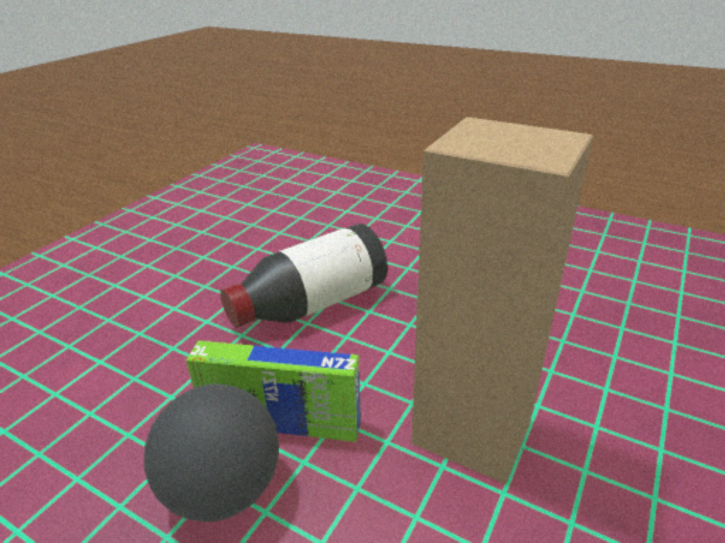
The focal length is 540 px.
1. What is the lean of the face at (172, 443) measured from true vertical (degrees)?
53°
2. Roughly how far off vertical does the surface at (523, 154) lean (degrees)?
90°
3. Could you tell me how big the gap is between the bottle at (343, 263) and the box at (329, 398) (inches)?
2 inches
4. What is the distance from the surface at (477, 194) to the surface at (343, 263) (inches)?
8 inches
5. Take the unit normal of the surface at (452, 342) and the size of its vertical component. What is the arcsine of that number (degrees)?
0°
